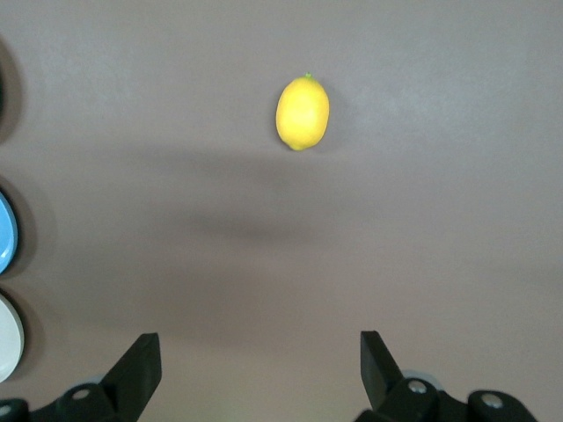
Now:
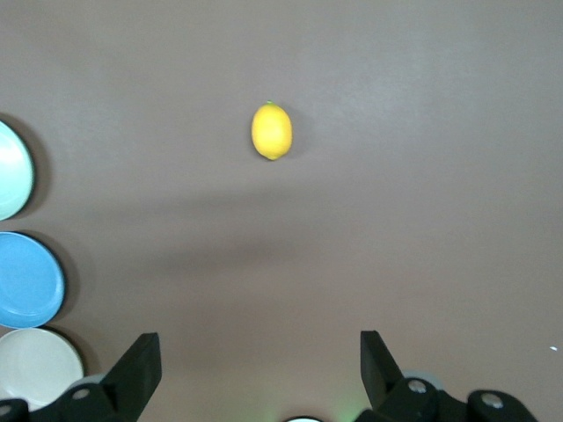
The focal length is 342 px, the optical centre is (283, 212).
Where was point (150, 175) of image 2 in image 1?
[141, 134]
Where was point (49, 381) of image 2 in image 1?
out of view
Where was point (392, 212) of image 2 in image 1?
[428, 247]
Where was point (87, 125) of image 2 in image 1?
[75, 54]
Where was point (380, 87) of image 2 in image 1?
[455, 87]
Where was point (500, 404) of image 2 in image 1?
on the gripper
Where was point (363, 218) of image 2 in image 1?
[390, 246]
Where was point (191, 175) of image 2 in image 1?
[190, 145]
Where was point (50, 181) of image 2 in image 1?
[20, 114]
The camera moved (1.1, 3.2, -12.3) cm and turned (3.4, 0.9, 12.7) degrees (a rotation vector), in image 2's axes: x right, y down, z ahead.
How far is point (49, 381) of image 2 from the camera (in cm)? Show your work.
Same point in image 1: out of view, so can't triangulate
Depth: about 69.7 cm
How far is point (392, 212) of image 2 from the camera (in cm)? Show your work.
Same point in image 1: (428, 247)
Lens distortion: small
With the camera's turn undone = (428, 247) rotated by (-3.4, -0.9, -12.7) degrees = (429, 235)
Disparity in x = 429 - 392 = 37 px
Pixels from centre = 429 - 283 = 146 px
Depth = (focal length * move right - pixels from centre * move ahead) / disparity = (342 * 1.1 - 146 * (-12.3)) / 37 = (376.2 - (-1795.8)) / 37 = 2172 / 37 = 58.7 cm
